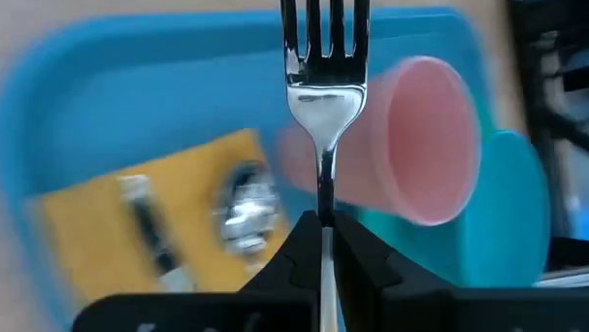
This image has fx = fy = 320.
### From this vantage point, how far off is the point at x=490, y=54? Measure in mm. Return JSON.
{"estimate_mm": 441}

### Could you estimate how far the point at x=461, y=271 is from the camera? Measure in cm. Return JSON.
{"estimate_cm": 22.1}

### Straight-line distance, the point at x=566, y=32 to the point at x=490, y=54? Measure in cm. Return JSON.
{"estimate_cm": 10.9}

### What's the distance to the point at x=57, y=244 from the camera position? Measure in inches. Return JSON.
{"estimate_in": 5.7}

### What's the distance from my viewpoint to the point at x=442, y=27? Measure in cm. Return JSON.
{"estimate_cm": 34.7}

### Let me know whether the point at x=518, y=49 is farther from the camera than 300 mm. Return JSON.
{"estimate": true}

